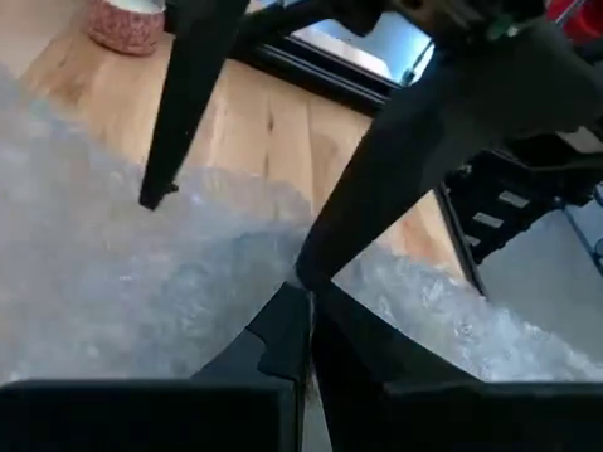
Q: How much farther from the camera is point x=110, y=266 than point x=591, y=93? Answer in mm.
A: 58 millimeters
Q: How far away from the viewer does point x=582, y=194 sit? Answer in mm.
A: 466 millimeters
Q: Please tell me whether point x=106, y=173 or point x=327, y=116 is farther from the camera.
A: point x=327, y=116
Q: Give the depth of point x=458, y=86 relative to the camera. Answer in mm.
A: 101 millimeters
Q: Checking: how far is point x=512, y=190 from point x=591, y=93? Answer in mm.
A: 382 millimeters
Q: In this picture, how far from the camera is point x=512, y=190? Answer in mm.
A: 455 millimeters
